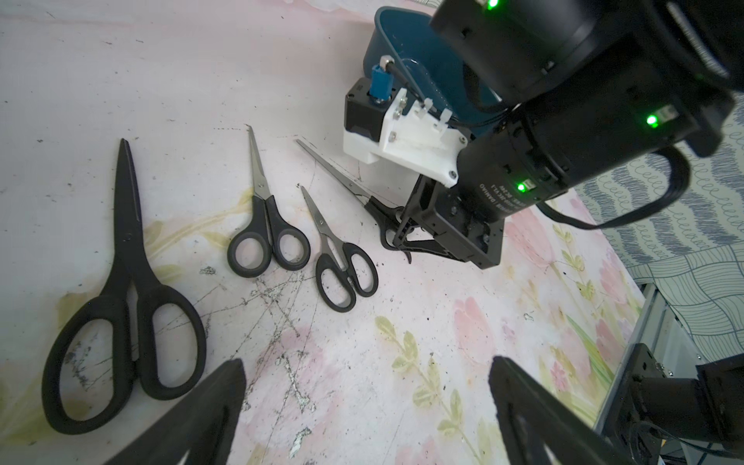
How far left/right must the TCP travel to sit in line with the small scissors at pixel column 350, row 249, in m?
Just about 0.016 m left.
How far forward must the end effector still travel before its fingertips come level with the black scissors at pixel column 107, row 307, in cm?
5.5 cm forward.
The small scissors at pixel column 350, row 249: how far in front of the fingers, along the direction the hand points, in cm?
15.0 cm or so.
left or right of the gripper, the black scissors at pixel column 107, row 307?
Left, I think.
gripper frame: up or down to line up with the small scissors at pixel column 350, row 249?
It's down in the gripper's frame.
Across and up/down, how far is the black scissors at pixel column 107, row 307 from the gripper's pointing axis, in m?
Shift 0.153 m left and 0.021 m down.
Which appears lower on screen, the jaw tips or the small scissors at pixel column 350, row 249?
The jaw tips are lower in the photo.
